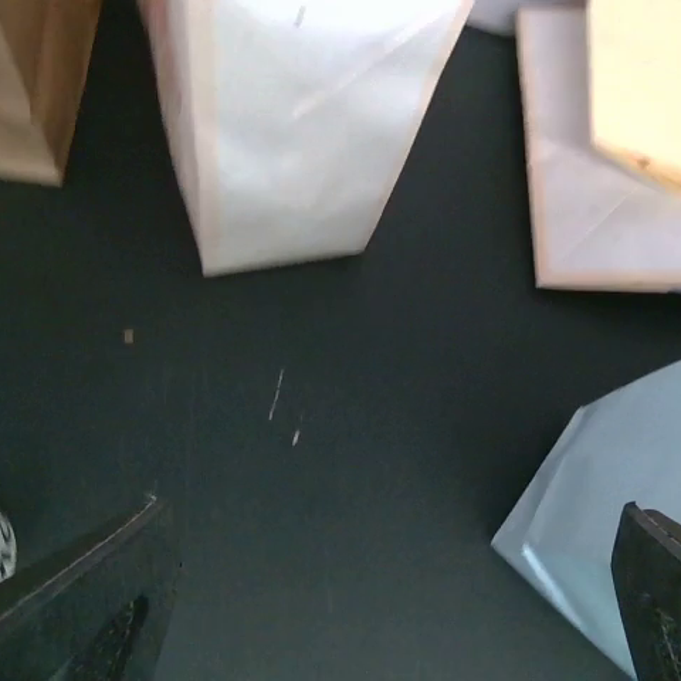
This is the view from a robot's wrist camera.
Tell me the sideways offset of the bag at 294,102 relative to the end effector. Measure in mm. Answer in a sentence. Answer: I need to move sideways to line up with the bag at 294,102, and the move is 47 mm to the left.
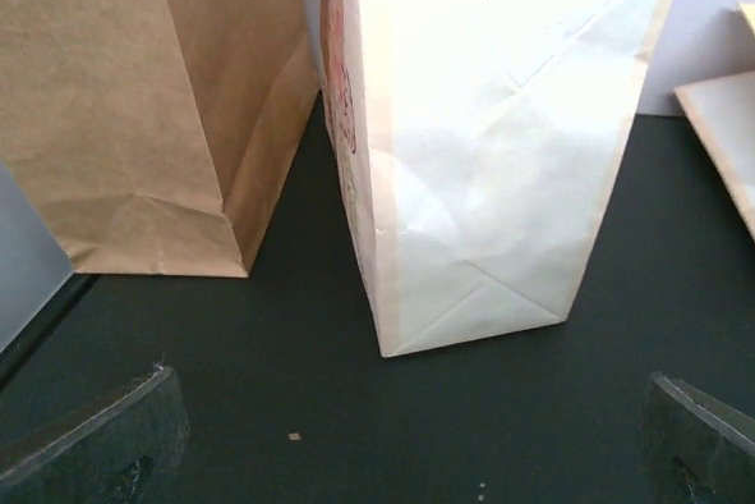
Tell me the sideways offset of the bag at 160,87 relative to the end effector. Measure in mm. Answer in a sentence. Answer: I need to move sideways to line up with the bag at 160,87, and the move is 122 mm to the left.
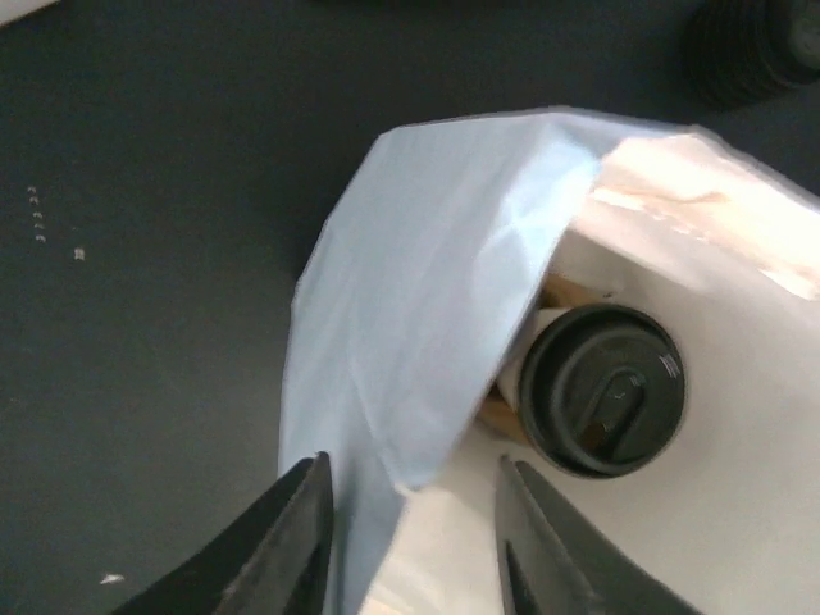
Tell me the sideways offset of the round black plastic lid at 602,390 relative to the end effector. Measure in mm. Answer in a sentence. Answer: I need to move sideways to line up with the round black plastic lid at 602,390, and the move is 84 mm to the right.
